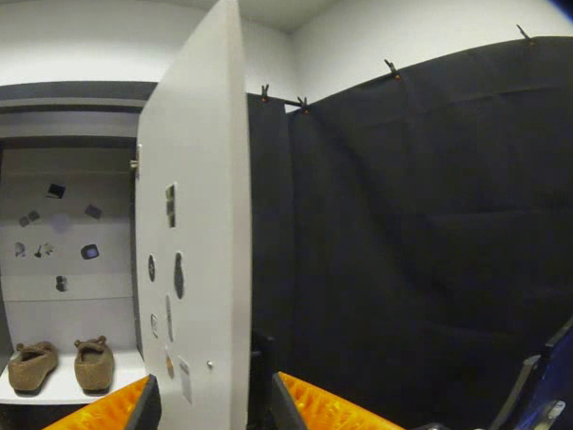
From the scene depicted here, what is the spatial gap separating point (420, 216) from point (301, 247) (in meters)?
0.539

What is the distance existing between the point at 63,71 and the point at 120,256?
2.856ft

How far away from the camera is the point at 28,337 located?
0.506m

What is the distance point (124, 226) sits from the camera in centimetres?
71.0

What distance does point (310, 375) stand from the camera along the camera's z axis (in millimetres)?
1151

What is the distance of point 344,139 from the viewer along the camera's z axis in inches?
46.44

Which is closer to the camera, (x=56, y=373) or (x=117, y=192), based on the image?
(x=56, y=373)

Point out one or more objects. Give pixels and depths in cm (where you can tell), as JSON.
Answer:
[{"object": "bottom shelf", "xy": [48, 393], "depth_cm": 34.7}, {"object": "door", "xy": [193, 274]}]

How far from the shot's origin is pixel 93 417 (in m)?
0.075

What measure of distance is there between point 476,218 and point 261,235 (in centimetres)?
79.2

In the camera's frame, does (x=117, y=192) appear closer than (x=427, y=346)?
Yes

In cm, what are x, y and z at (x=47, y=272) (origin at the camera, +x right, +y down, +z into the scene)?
(-56.2, 14.7, 57.1)

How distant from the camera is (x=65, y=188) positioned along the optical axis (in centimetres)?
63.0

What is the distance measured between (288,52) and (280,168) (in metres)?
0.843

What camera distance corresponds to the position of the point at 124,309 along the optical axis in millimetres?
670

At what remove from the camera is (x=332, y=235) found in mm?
1194

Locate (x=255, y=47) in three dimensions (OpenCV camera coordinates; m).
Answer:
(-0.099, -1.005, 1.403)

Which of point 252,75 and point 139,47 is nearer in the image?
point 139,47
